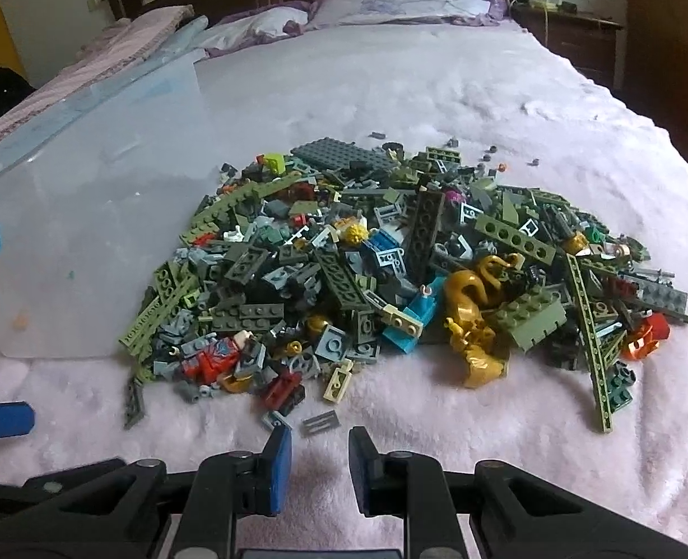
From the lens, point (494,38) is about 38.4 inches away.
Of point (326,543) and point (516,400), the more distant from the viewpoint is point (516,400).
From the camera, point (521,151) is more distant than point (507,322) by 7.6 inches.
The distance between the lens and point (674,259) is 9.5 inches.
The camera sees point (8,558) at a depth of 1.5 inches.
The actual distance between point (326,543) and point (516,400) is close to 4.4 inches.
